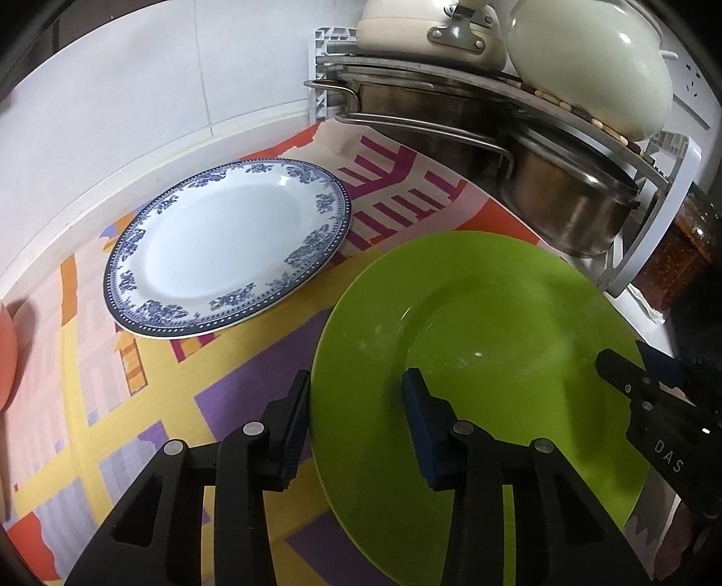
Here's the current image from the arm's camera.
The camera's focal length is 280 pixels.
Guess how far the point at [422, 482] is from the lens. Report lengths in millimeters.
approximately 96 millimeters

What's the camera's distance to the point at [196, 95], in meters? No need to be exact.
approximately 0.20 meters

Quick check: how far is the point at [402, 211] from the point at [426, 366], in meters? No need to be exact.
approximately 0.14 meters

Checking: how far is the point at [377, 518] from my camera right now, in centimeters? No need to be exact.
approximately 8 centimeters

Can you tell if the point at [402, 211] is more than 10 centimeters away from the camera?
yes

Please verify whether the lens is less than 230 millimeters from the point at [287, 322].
yes

